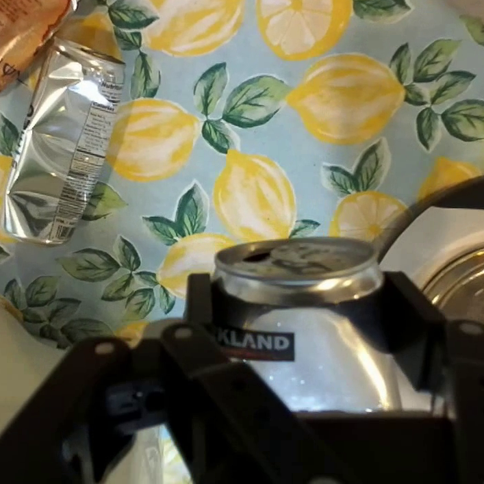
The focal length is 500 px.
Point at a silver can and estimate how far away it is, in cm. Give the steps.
Pixel: (71, 113)
Edges: (33, 242), (92, 51)
Size in pixels = √((92 - 33)² + (242 - 51)²) = 200 px
True size ≈ 15.1 cm
Depth = focal length · true size / size in pixels = 500 · 15.1 / 200 = 37.8 cm
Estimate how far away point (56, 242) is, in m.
0.400
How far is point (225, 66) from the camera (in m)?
0.395
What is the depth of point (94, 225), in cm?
44.2
